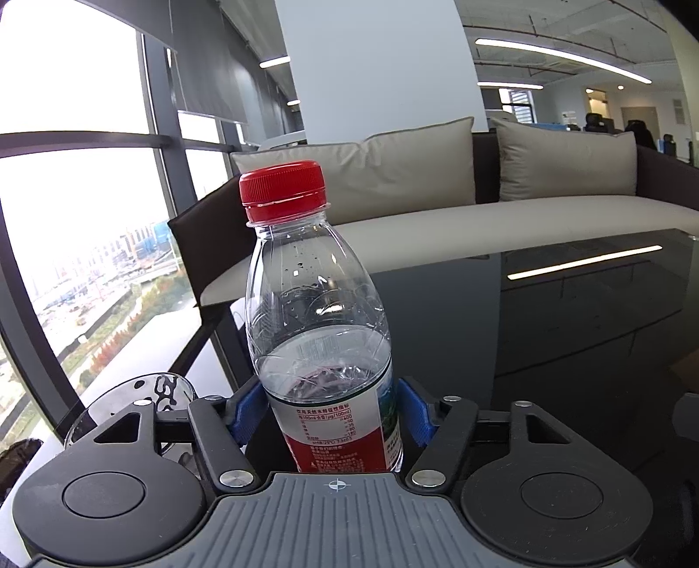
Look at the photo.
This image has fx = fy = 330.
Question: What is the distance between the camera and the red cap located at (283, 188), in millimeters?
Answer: 102 mm or so.

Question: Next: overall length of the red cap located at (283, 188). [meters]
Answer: Approximately 0.030 m.

